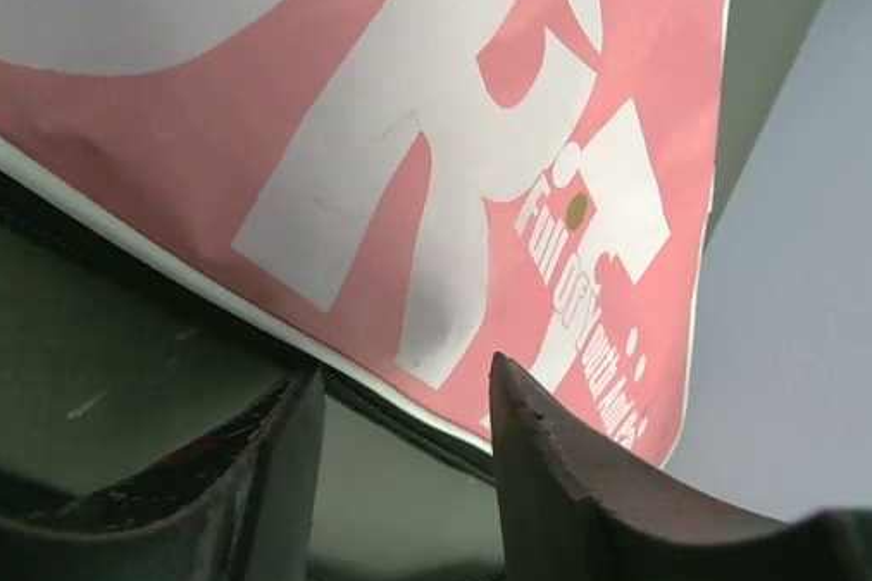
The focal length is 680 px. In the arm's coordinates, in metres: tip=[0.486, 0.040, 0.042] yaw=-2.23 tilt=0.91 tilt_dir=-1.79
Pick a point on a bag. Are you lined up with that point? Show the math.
Bag: pixel (440, 114)
Spot straight below the gripper: (365, 345)
Gap right in the image ≈ 0.022 m
Gap up in the image ≈ 0.050 m
Image right, in the arm's axes = (cos(yaw), sin(yaw)) = (cos(-2.23), sin(-2.23)) = (-0.612, -0.790)
Image up, in the arm's axes = (-sin(yaw), cos(yaw)) = (0.790, -0.612)
Move = gap right × image right + gap up × image up = 0.022 × (-0.612, -0.790) + 0.050 × (0.790, -0.612) = (0.026, -0.048) m
Target = tip + move = (0.486, 0.040) + (0.026, -0.048) = (0.512, -0.008) m
Length of the move = √(0.026² + (-0.048)²) = 0.055 m
Lined up (within 0.02 m)? 0.055 ≥ 0.02, so no
